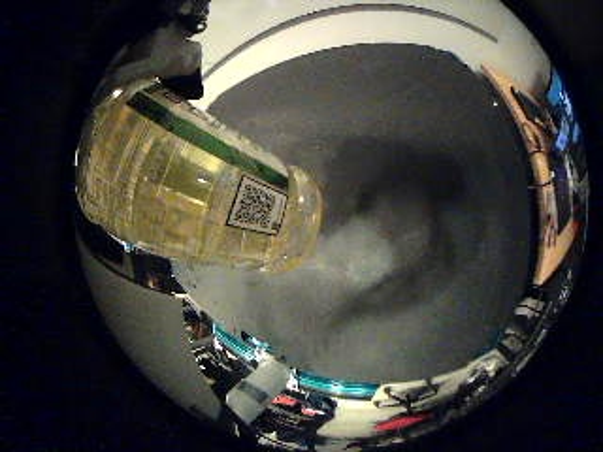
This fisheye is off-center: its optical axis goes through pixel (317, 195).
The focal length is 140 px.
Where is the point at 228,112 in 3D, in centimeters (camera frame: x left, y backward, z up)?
(37.1, -42.7, 30.1)

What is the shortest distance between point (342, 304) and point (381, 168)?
0.221 m

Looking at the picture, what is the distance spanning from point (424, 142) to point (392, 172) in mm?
86

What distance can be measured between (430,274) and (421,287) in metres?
0.023

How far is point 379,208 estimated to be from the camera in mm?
209

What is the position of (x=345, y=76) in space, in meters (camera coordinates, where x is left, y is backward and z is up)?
(-0.046, -0.315, 0.306)

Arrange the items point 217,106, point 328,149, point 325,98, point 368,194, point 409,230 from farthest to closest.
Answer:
1. point 217,106
2. point 325,98
3. point 328,149
4. point 368,194
5. point 409,230

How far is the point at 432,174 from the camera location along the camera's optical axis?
20.1cm

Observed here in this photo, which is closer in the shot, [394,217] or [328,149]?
[394,217]

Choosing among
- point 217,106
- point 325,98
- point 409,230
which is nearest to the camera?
point 409,230

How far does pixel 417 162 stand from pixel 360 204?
117 mm

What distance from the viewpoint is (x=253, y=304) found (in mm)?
214

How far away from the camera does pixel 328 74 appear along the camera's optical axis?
0.336 meters

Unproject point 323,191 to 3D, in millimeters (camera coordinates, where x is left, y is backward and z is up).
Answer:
(8, -240, 2)

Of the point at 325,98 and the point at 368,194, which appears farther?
the point at 325,98

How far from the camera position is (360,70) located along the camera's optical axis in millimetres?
309

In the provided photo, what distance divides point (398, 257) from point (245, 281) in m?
0.278

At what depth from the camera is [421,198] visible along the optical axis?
19.6cm

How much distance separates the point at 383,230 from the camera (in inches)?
7.81

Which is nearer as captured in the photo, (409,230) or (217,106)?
(409,230)

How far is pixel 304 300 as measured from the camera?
197 mm

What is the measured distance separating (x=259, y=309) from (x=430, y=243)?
31.8 cm

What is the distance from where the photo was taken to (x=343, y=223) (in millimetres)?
217
